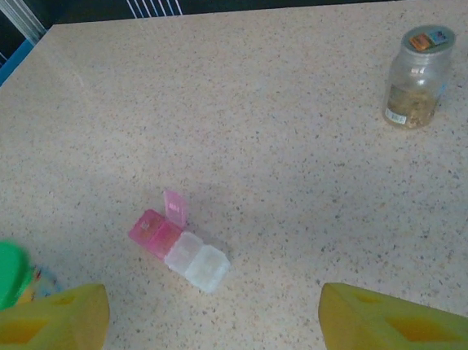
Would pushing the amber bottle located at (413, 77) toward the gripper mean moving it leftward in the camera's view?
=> Yes.
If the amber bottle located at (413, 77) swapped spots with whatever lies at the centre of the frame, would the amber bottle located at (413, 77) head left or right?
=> Left.
